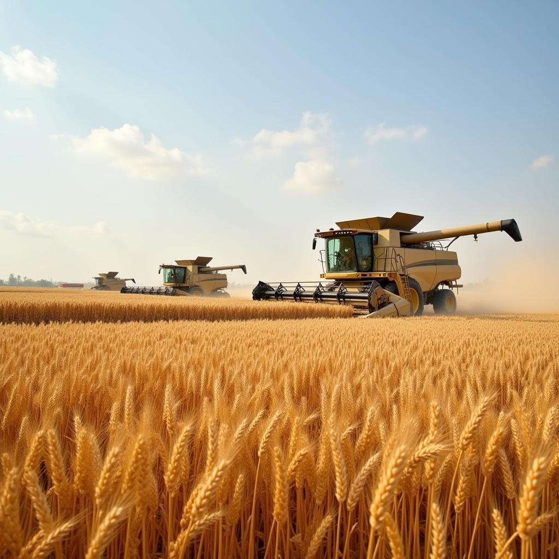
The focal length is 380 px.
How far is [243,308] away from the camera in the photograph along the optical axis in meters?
11.5

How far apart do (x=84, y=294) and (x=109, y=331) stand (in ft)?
53.9

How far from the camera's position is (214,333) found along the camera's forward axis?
5086 millimetres

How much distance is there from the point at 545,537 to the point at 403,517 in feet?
1.40

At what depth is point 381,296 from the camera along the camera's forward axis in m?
12.0

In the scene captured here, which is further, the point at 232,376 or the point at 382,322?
the point at 382,322

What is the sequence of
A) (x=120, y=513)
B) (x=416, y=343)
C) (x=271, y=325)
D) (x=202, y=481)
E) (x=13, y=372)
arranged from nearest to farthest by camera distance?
1. (x=120, y=513)
2. (x=202, y=481)
3. (x=13, y=372)
4. (x=416, y=343)
5. (x=271, y=325)

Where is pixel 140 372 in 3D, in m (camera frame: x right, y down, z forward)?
(-0.94, 0.62, 2.60)

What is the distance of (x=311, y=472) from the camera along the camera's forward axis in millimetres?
1180

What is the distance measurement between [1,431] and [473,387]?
2625 millimetres

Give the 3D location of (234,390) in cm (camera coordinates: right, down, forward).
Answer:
(-27, 66, 229)

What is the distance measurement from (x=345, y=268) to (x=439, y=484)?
43.2 feet

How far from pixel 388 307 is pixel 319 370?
9240 millimetres

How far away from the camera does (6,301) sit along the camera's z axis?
11.3 metres

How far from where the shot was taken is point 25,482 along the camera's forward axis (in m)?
1.06

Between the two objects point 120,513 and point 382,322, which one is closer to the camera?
point 120,513

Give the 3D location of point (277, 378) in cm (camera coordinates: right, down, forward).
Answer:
(-2, 65, 255)

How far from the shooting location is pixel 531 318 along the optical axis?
1366 centimetres

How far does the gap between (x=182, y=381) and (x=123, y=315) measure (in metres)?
9.94

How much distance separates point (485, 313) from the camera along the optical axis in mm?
19062

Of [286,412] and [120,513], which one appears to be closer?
[120,513]

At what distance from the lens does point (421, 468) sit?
1.28 metres

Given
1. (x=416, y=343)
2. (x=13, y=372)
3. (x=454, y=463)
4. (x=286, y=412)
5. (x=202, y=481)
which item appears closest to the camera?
(x=202, y=481)
